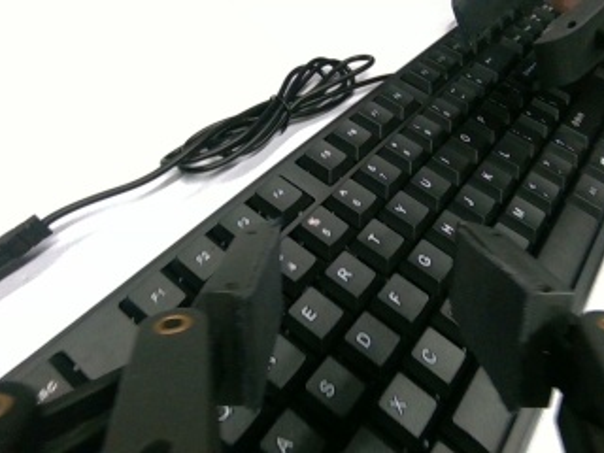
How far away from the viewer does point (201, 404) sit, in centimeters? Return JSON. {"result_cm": 5.2}
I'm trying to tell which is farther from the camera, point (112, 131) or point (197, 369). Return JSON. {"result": "point (112, 131)"}
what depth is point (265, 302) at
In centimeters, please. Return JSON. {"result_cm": 8.1}
